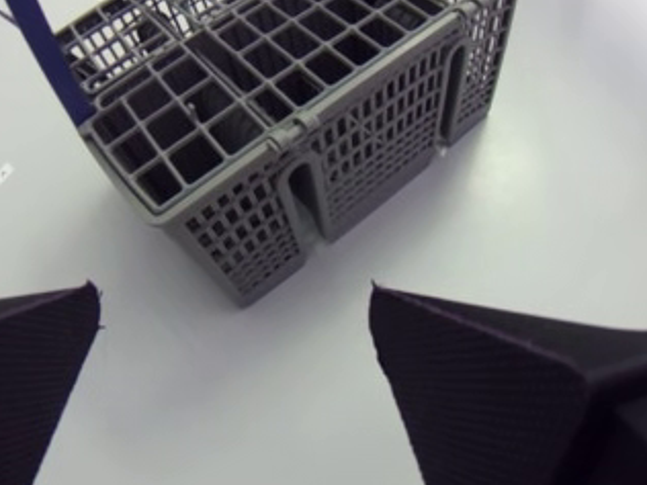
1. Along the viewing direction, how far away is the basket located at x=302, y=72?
17.0 cm
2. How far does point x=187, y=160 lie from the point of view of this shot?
16.2 cm
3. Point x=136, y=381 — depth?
24.4 cm
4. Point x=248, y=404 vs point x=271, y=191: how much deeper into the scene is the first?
5.4 cm
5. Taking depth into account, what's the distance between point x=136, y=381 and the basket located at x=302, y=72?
19.2 cm
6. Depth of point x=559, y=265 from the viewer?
25.1 cm
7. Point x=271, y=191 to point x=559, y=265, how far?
17.9 cm
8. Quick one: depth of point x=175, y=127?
17.0 cm
